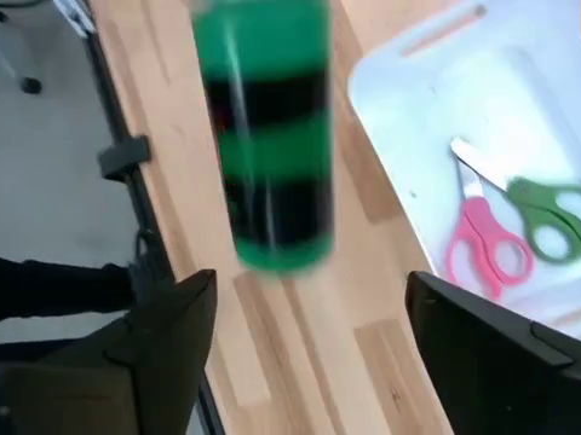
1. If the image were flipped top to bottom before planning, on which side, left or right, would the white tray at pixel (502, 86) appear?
right
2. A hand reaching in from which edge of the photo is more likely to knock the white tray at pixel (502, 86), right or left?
right
